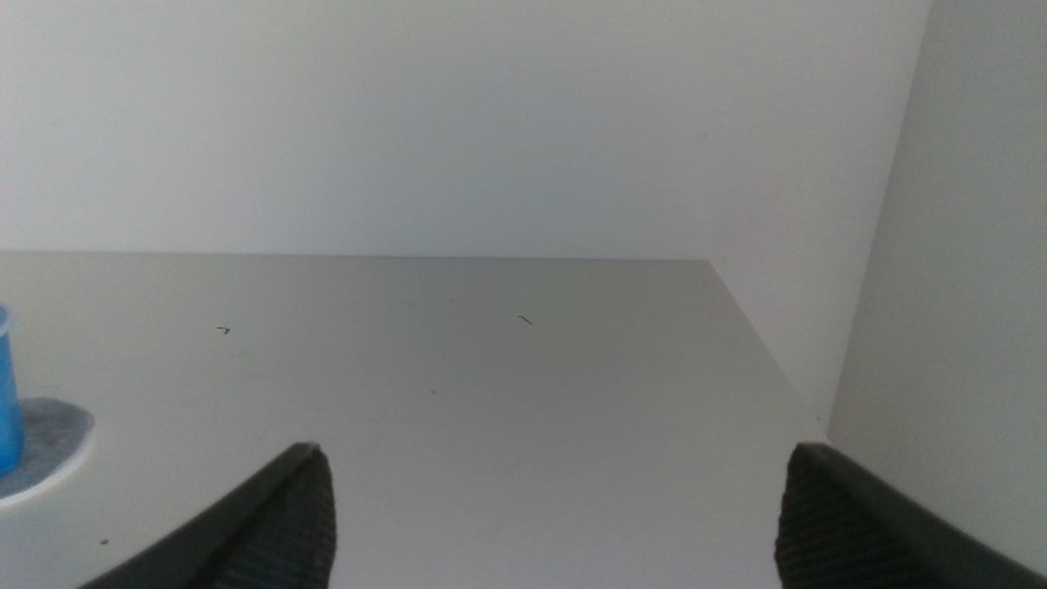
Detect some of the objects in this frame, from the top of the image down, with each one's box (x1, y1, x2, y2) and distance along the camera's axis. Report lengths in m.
- blue plastic cup: [0, 304, 23, 474]; 0.374 m
- gray round plate: [0, 398, 93, 506]; 0.406 m

